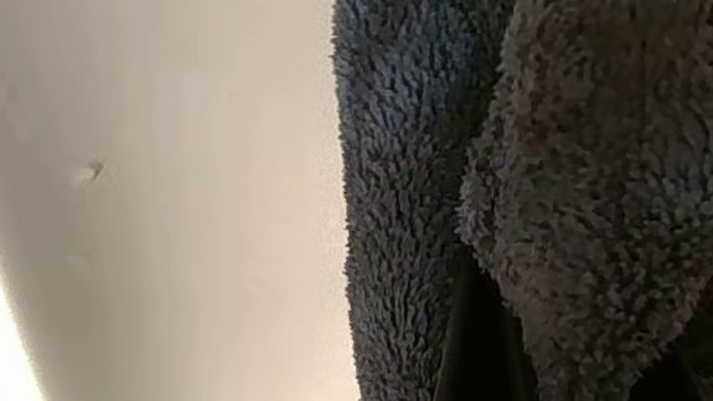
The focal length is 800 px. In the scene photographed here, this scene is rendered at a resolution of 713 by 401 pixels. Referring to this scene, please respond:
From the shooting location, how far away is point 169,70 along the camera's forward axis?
18.9cm

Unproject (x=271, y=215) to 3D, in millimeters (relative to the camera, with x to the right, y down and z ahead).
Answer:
(-20, 4, 207)

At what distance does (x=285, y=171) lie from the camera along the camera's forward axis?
20.6 centimetres

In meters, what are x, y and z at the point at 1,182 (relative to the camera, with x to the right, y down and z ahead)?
(-0.068, -0.003, 0.169)

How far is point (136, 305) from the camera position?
19.0cm

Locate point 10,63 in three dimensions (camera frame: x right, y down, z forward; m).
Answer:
(-0.066, -0.026, 0.170)

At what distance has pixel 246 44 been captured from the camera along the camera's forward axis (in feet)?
0.641

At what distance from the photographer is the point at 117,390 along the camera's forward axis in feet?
0.615

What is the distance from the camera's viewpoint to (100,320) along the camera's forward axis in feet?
0.605

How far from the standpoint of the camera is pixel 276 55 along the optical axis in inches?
7.79

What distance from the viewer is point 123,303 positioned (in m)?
0.188

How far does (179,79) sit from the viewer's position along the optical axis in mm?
191
